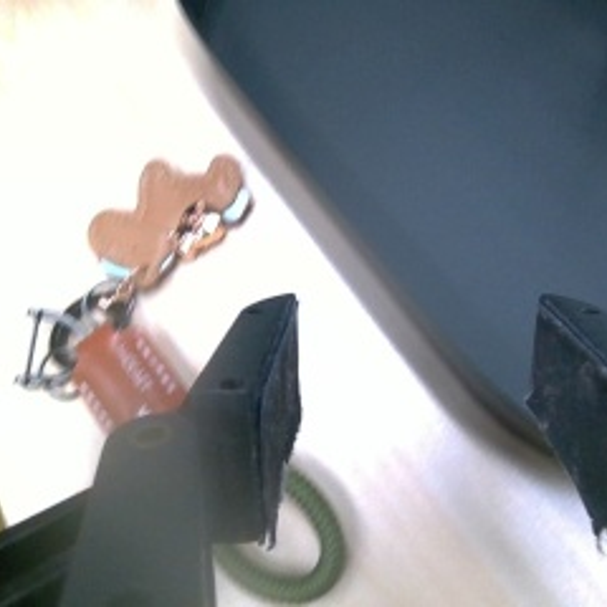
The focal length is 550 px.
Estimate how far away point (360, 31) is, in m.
0.211
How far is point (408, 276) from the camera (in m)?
0.174
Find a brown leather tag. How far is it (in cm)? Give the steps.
Position in the image: (125, 378)
Edges: (86, 406), (158, 352)
Size in the image = sqrt((158 - 86)^2 + (406 - 352)^2) = 90 px
Real size: about 2.8 cm
Distance = focal length * real size / size in the image = 550 * 2.8 / 90 = 17.1 cm
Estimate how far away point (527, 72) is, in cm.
19.4
